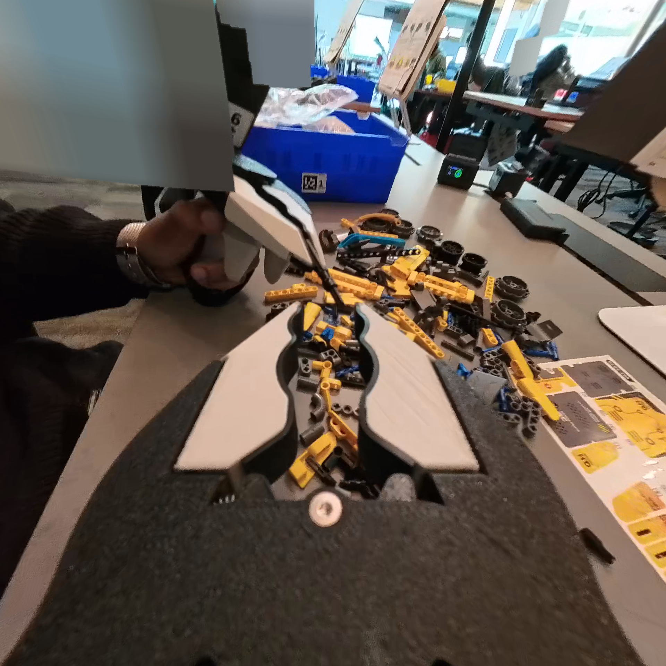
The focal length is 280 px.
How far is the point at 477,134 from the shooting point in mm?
3581

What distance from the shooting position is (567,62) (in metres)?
2.256

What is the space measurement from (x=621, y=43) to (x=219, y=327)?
7.167 m

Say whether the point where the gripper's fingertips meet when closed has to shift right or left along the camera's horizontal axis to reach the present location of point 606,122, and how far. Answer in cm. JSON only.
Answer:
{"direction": "right", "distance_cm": 27.4}

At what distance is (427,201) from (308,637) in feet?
2.044

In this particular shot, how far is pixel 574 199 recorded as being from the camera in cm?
277.9

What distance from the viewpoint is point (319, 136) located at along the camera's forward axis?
40.2 centimetres

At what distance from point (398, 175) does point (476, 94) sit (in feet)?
8.726

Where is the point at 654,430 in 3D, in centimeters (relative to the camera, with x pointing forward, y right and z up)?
(22.5, 25.9, -7.9)

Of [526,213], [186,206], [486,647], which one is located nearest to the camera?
[486,647]

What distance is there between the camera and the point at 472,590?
0.140 ft

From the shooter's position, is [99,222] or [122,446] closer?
[122,446]

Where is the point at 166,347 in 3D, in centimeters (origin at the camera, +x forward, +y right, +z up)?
(23.2, -13.8, -1.2)

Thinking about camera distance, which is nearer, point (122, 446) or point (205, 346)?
point (122, 446)

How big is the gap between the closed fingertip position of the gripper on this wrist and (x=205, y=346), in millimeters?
139

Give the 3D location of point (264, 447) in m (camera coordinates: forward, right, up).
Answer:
(0.067, -0.016, -0.027)

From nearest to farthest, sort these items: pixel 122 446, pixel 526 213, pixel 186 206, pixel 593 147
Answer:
pixel 122 446
pixel 186 206
pixel 593 147
pixel 526 213

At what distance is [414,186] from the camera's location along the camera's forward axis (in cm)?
61.1

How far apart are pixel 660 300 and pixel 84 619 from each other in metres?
0.587

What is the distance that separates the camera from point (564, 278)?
390 millimetres

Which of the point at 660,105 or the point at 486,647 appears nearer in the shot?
the point at 486,647

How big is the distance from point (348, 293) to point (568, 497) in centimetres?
23.2

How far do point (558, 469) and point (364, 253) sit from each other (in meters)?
0.277

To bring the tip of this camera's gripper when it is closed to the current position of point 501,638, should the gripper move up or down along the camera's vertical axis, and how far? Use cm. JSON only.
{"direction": "down", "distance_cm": 5.7}

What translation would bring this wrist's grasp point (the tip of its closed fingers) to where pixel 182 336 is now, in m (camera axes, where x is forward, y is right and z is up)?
(0.088, -0.129, -0.018)

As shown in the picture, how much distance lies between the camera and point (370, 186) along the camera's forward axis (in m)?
0.477

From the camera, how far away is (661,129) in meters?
0.247
